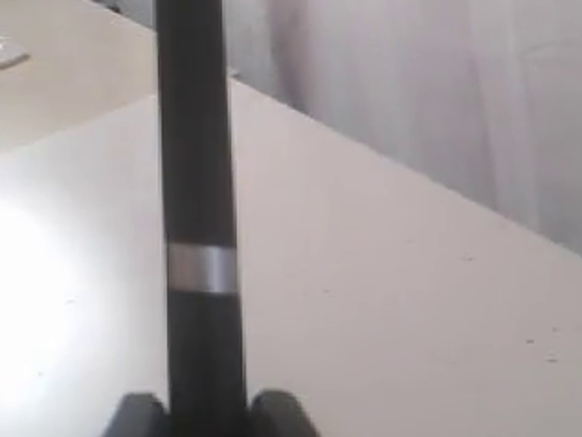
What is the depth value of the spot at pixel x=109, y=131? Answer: 101.0 centimetres
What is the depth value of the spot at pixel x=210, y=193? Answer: 11.4 centimetres
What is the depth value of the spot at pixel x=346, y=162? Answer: 79.6 centimetres
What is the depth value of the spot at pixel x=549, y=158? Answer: 79.0 centimetres
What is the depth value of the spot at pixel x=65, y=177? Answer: 91.5 centimetres
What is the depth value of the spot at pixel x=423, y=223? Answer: 67.5 centimetres
